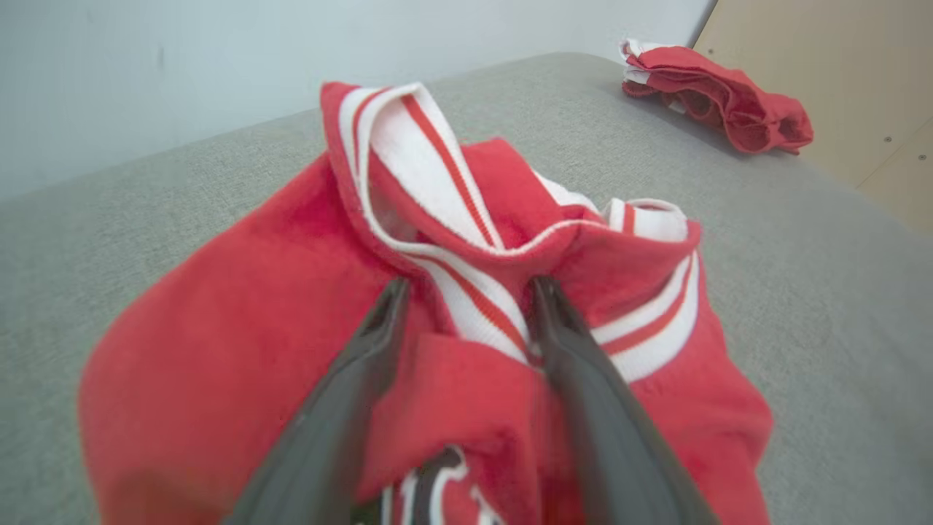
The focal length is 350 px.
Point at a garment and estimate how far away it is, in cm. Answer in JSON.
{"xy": [711, 92], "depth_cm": 28.6}
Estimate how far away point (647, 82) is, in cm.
31.5
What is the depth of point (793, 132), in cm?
31.0
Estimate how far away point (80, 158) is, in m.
0.29
